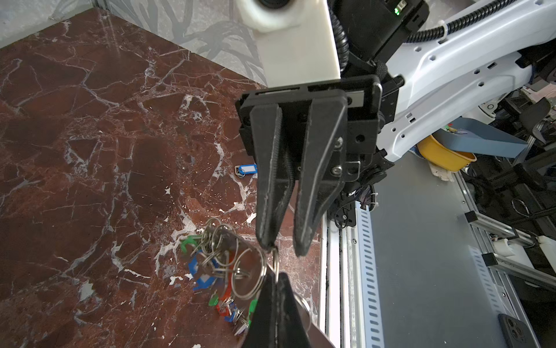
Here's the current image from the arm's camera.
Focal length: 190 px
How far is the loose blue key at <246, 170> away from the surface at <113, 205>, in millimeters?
Roughly 231 millimeters.
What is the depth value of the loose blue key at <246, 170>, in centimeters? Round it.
Its depth is about 43 centimeters.
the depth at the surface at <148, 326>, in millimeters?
About 255 millimeters.
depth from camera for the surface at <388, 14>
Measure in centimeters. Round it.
The surface at <388, 14> sits about 15 centimeters away.
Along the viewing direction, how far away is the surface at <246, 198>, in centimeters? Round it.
Somewhere near 40 centimeters.
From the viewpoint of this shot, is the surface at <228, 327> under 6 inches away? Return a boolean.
False
